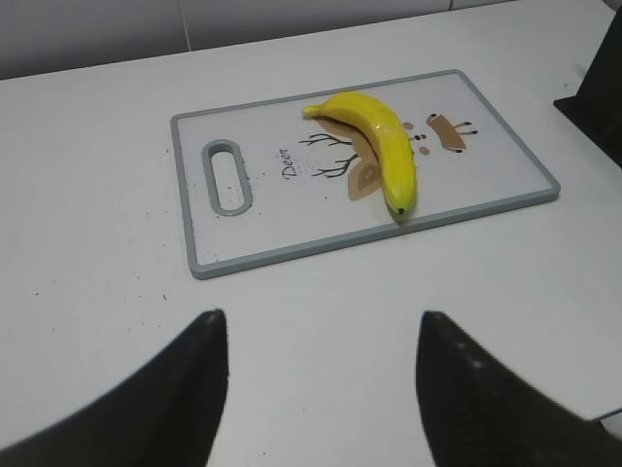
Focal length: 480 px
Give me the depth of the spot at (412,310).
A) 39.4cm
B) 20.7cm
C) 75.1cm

A

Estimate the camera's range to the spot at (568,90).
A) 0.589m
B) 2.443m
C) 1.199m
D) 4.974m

A

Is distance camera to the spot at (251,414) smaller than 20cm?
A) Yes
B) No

B

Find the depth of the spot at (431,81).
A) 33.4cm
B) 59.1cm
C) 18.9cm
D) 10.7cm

B

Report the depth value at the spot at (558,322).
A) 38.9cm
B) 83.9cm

A

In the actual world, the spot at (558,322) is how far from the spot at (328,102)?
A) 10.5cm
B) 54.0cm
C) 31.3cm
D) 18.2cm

C

